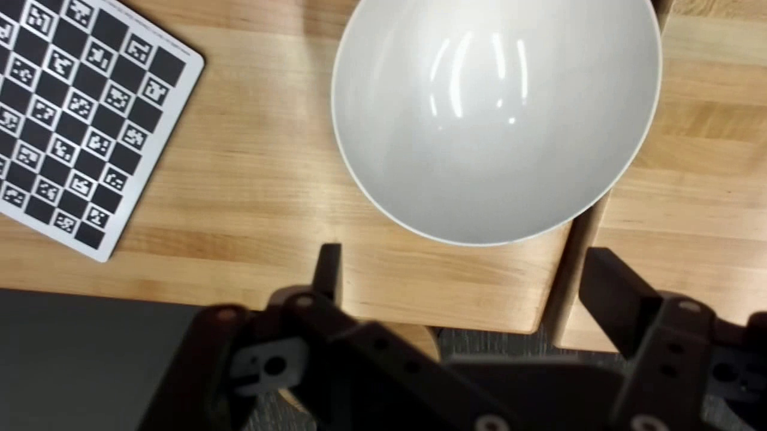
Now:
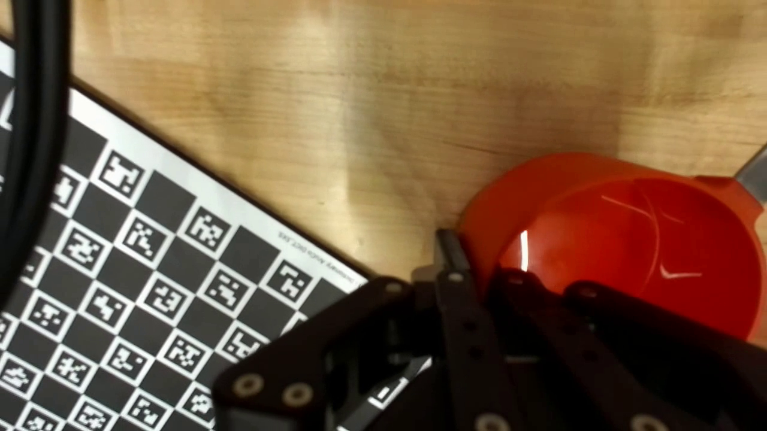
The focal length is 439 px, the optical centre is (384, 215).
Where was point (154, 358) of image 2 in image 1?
out of view
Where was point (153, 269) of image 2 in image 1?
out of view
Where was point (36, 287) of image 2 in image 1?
out of view
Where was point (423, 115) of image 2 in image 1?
out of view
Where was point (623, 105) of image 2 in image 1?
out of view
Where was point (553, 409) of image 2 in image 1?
on the gripper
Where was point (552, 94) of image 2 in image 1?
out of view
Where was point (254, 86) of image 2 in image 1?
out of view
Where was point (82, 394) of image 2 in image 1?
out of view
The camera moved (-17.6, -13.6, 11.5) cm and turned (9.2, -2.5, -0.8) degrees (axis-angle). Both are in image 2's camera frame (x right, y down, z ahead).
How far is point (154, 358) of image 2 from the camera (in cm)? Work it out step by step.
Same point in image 1: out of view, so can't triangulate
Depth ≈ 20.0 cm
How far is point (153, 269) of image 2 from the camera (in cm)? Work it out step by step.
Same point in image 1: out of view, so can't triangulate
Depth ≈ 18.7 cm
